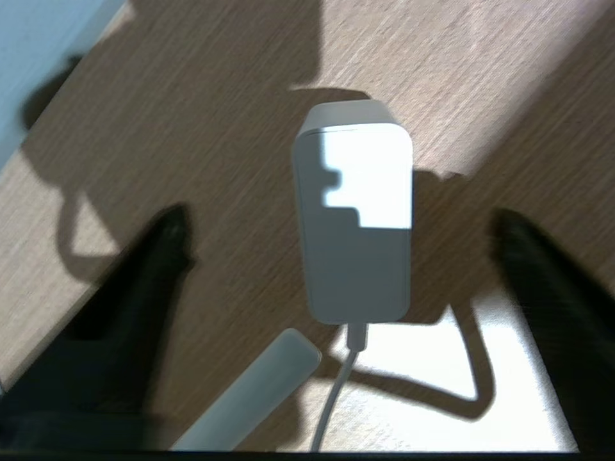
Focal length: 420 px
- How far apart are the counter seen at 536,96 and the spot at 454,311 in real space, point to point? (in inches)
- 3.0 in
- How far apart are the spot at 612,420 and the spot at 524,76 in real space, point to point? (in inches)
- 4.1 in
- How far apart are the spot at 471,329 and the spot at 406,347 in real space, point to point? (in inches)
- 1.0 in
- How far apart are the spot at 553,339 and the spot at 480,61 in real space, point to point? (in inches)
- 3.5 in
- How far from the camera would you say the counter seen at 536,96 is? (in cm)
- 13.4 cm
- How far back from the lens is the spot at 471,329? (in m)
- 0.149 m
